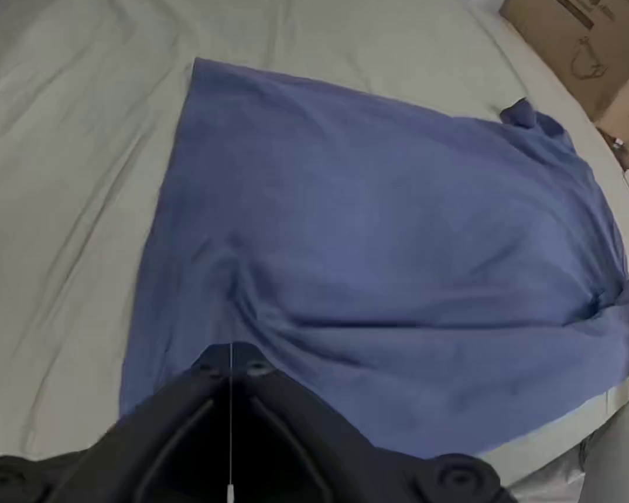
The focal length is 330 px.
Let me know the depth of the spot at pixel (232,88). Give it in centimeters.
about 29.1cm
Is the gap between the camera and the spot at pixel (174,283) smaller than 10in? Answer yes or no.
yes
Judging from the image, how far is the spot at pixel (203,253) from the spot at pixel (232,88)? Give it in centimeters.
about 18.1cm
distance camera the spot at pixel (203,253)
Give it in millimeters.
about 209mm
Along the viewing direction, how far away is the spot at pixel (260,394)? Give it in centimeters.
about 8.2cm
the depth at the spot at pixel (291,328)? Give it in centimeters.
about 20.8cm
